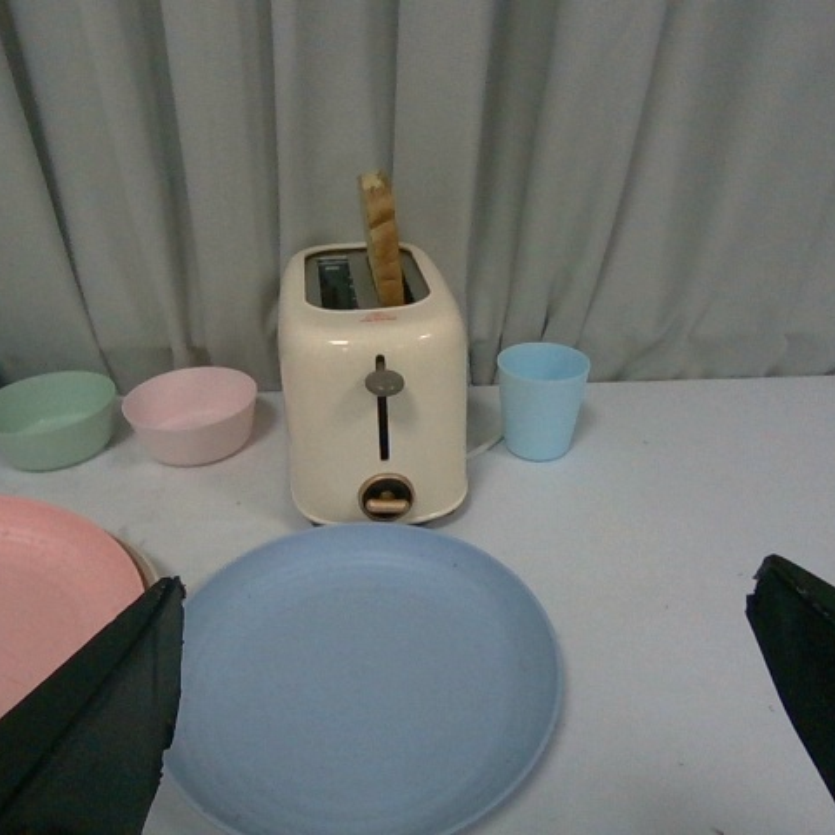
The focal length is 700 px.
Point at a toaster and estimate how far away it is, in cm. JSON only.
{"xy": [371, 373], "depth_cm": 44.3}
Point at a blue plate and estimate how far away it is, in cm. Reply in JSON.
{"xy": [371, 677], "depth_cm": 39.9}
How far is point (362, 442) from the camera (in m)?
0.469
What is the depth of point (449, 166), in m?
0.574
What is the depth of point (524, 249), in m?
0.626
